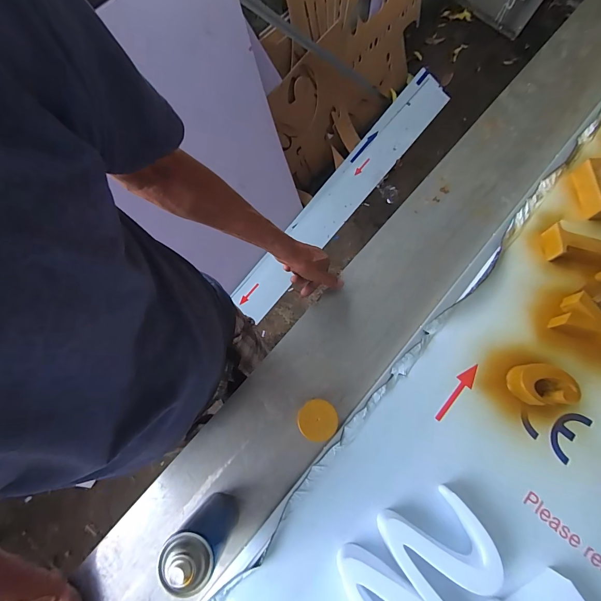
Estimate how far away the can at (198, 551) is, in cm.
43.5
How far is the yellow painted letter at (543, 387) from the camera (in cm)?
53.7
